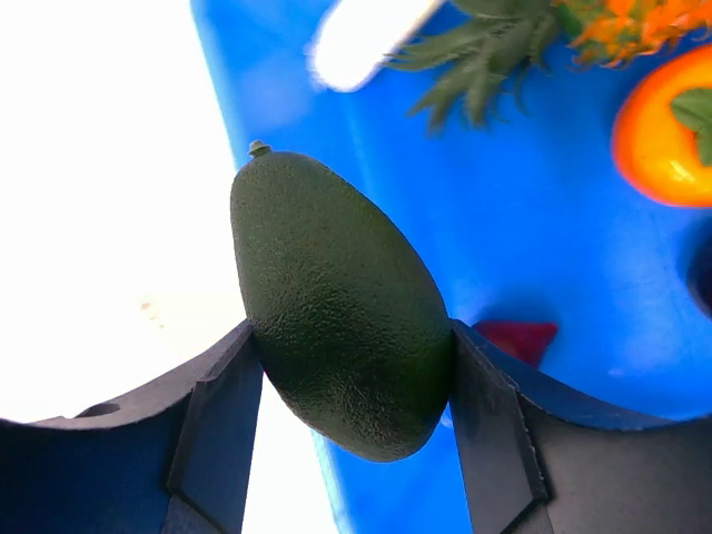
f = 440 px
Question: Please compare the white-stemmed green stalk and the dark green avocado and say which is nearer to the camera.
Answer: The dark green avocado

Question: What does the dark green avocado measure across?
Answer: 2 inches

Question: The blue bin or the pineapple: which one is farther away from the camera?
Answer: The blue bin

